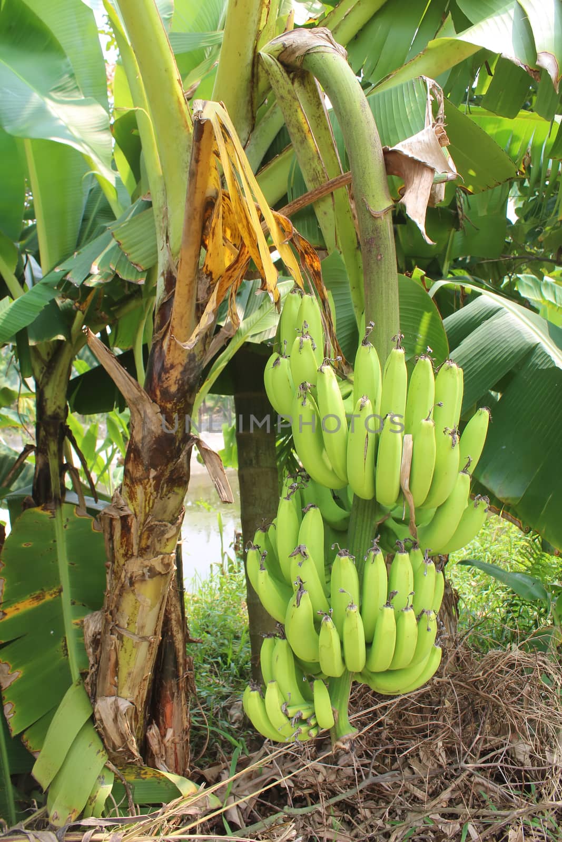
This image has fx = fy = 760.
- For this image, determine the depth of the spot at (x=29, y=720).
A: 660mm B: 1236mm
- B
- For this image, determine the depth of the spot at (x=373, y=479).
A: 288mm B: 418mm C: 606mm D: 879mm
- D
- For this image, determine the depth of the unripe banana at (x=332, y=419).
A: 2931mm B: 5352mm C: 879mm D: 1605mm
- C
